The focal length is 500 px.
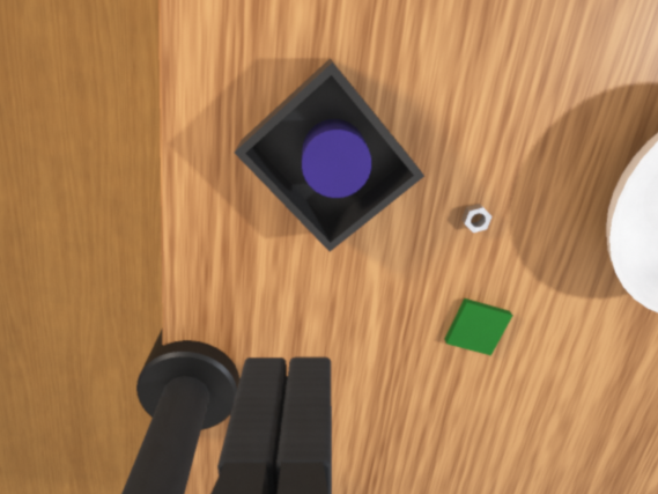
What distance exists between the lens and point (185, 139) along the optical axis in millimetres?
381

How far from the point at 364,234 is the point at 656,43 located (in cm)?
25.5

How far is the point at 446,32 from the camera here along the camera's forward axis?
356mm

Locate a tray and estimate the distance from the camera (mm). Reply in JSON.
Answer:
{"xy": [287, 149], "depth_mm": 384}

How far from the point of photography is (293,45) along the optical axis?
1.169 ft

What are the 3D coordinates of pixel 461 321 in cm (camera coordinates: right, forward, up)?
(11.8, 44.6, -6.5)

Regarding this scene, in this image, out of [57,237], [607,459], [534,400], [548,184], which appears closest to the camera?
[548,184]

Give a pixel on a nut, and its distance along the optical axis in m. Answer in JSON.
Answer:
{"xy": [480, 223], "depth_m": 0.411}

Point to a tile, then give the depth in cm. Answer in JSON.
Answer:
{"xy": [478, 326], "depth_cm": 44.9}

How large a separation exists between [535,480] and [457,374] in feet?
0.574

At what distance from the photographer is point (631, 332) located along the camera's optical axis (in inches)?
18.39

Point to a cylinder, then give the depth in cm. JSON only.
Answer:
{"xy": [335, 159], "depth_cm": 34.6}

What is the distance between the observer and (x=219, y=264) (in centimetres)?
42.4

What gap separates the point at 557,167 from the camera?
0.399 meters

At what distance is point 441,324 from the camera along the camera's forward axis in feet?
1.497

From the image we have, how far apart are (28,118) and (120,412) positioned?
0.824m

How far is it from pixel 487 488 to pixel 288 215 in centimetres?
37.6

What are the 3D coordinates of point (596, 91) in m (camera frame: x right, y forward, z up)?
(0.200, 0.376, 0.116)

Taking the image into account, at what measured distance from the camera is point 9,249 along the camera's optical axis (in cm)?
122.4

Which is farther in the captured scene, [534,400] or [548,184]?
[534,400]

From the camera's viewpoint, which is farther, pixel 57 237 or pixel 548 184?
pixel 57 237
